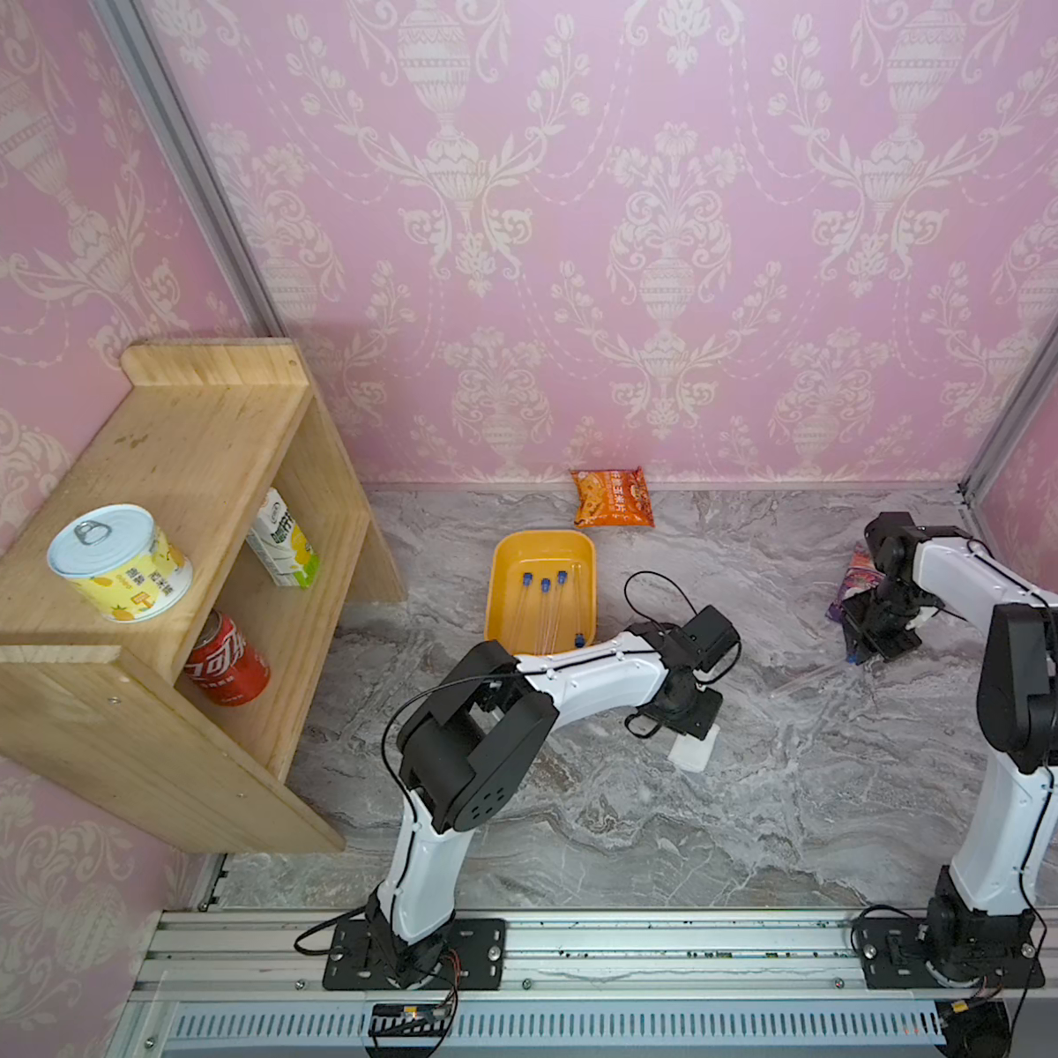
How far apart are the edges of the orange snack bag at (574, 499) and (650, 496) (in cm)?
13.9
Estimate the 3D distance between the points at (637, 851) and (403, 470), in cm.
80.7
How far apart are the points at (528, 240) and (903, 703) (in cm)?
84.7
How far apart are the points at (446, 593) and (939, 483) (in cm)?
94.7
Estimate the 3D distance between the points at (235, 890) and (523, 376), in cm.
81.7
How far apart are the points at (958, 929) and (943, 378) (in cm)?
80.9
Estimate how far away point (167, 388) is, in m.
0.736
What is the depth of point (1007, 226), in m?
0.883
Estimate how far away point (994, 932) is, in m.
0.650
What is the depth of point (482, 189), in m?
0.856
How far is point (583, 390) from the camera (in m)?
1.095
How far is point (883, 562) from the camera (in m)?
0.791
